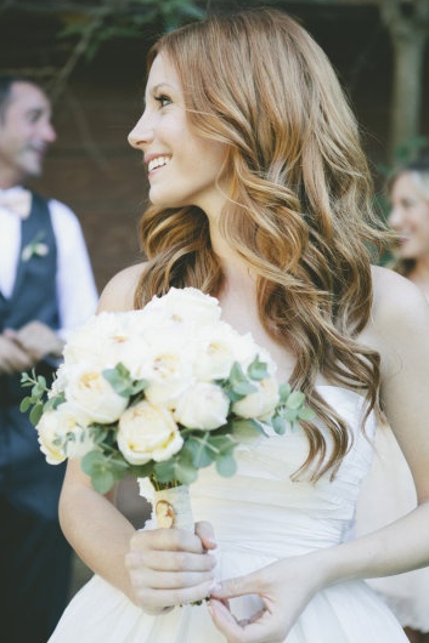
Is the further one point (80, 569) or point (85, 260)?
point (80, 569)

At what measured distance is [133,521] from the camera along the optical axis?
6865 mm

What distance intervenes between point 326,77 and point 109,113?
4.34 meters

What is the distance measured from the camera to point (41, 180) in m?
6.46

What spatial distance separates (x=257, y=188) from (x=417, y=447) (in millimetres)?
704

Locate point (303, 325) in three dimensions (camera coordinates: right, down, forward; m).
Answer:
(0.21, 0.01, 2.31)

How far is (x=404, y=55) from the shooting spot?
524cm

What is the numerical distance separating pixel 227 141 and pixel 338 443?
0.73 meters

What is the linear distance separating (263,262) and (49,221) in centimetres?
207

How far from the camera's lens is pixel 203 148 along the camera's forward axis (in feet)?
7.56

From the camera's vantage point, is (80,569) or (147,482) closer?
(147,482)

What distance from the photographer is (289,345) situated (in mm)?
2332

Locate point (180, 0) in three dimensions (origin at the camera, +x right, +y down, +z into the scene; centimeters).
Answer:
(-15, -146, 446)

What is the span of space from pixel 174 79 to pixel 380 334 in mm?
769

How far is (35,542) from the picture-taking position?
3955 millimetres

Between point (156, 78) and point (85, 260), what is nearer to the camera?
point (156, 78)

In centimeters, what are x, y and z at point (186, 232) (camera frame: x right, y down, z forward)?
(-7, -24, 260)

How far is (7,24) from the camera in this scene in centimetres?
594

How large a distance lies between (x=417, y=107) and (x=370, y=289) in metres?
3.36

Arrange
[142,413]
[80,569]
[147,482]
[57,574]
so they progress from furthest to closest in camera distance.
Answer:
[80,569] > [57,574] > [147,482] > [142,413]

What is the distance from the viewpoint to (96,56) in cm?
642

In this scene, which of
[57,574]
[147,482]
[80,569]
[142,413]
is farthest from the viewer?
[80,569]

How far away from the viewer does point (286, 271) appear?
2.33 metres
